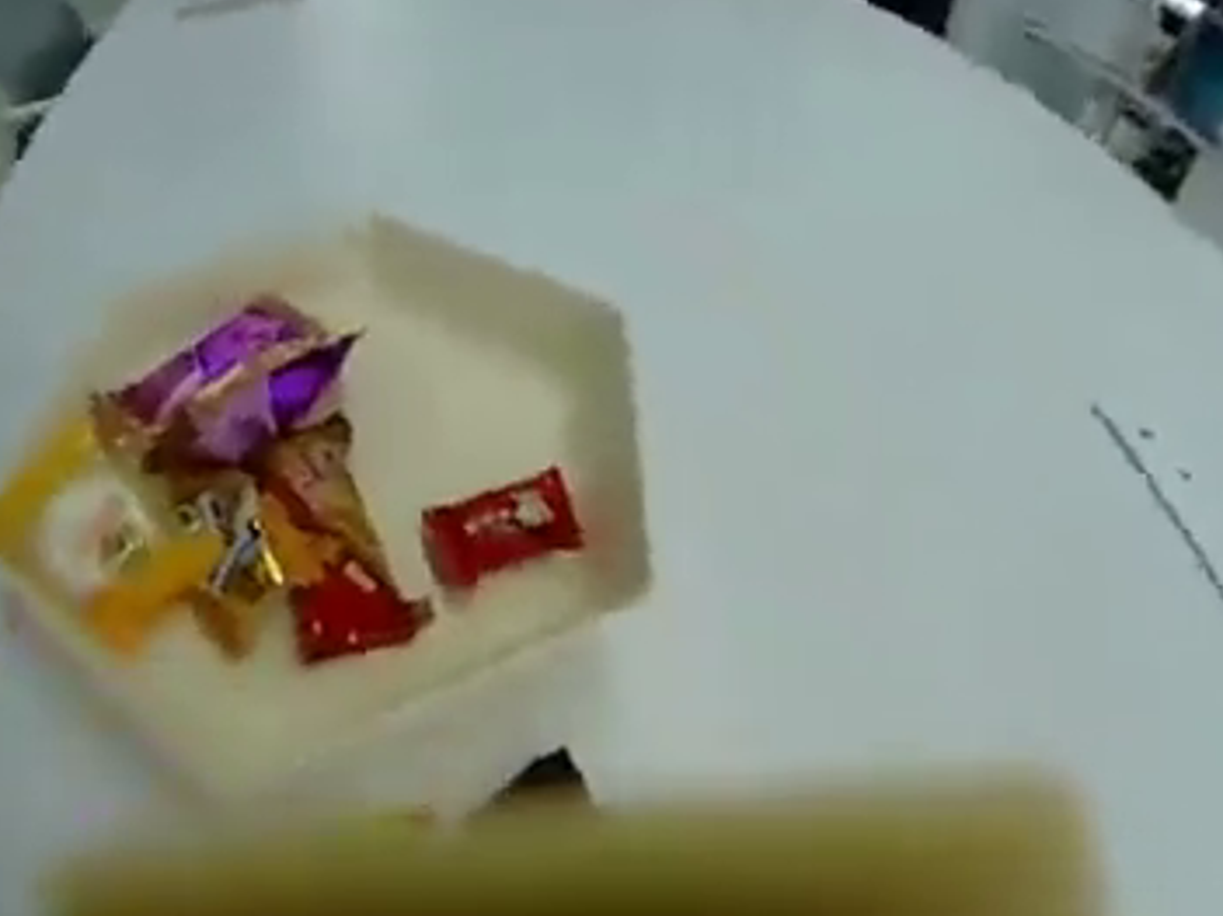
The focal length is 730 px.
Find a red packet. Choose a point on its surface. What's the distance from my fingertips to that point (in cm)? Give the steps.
Where the fingertips would meet: at (634, 792), depth ≈ 12.8 cm
Red packet: at (503, 531), depth ≈ 20.8 cm
Forward = object depth − fingertip depth = 20.8 − 12.8 = 8.0 cm
Right of the fingertips ≈ -3.1 cm
Down from the fingertips ≈ -4.5 cm
Total distance = √(forward² + right² + down²) = √(8.0² + (-3.1)² + (-4.5)²) = 9.7 cm
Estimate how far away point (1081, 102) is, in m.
1.931
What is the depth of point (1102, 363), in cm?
35.7
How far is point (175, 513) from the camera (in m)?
0.205
